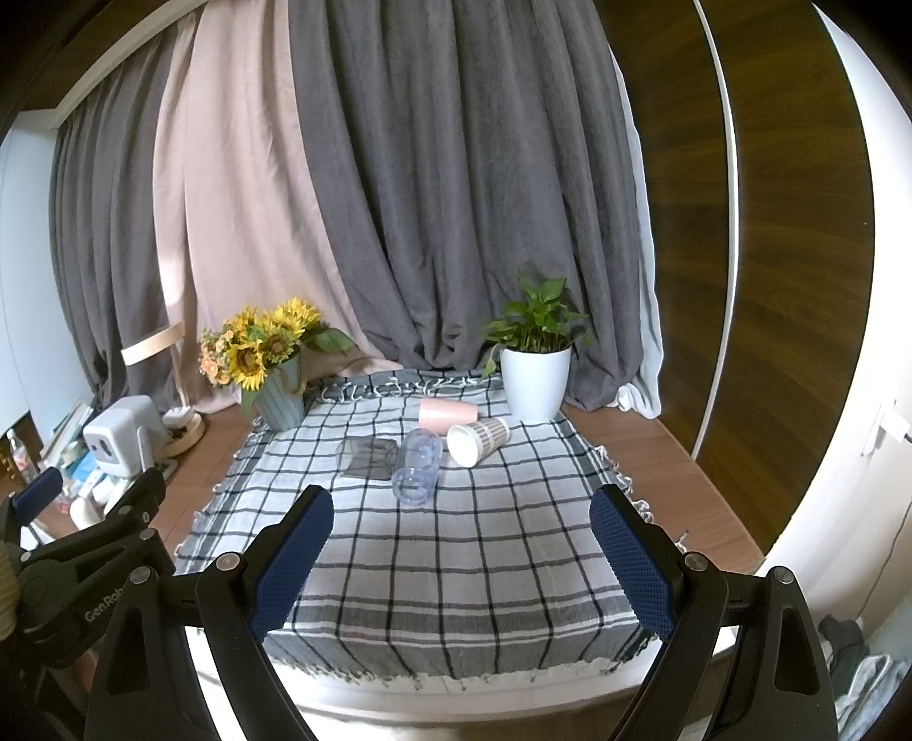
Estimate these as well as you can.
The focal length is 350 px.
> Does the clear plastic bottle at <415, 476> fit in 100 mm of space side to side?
yes
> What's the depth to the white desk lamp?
about 685 mm
